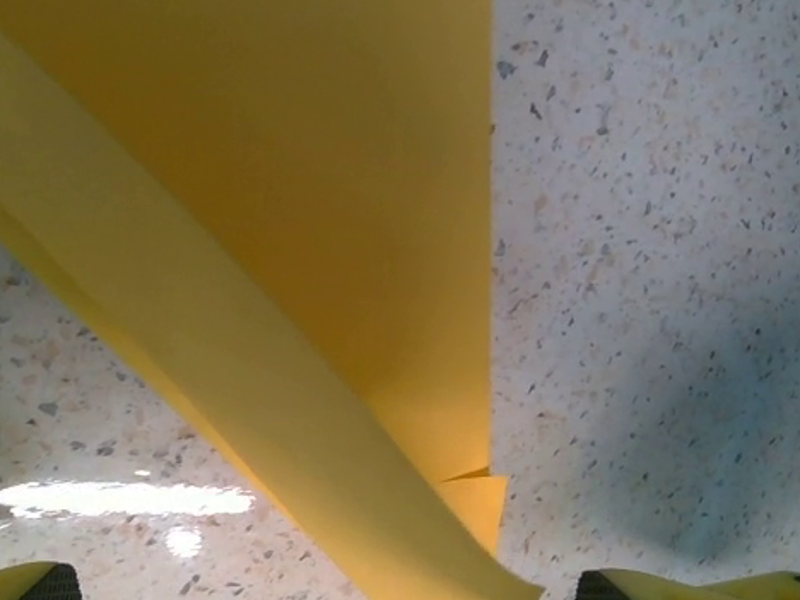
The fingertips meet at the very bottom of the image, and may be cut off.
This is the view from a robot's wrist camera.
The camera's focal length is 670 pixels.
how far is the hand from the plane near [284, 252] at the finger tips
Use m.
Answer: The gap is 0.06 meters.
